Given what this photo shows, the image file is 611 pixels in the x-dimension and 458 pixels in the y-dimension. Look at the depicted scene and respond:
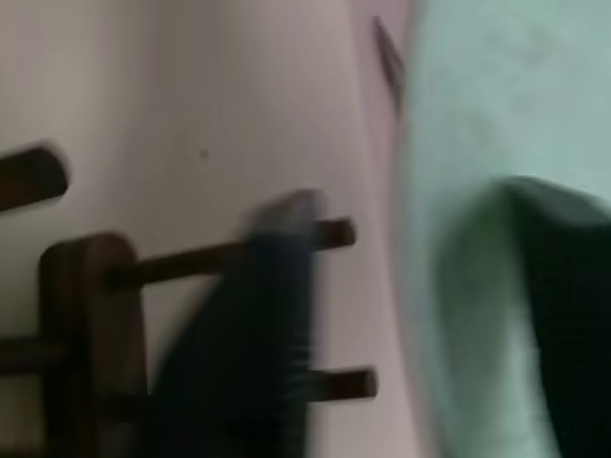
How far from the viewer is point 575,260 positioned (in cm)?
7.5

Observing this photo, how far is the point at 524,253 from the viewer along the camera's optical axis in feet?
0.27

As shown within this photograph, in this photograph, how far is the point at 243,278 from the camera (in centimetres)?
7.9

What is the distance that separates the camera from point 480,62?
97mm

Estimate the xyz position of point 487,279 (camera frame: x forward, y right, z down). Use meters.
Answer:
(0.093, 0.025, 0.007)

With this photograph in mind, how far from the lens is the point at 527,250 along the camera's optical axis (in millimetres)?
81

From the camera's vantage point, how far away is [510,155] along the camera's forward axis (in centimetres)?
10.0

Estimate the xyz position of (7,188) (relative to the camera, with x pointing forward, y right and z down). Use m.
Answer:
(0.103, -0.043, -0.006)

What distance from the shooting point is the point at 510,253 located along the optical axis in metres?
0.10

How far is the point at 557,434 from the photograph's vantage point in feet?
0.24

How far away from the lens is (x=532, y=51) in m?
0.10

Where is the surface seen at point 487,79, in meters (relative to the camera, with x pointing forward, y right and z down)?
(0.098, 0.026, -0.022)
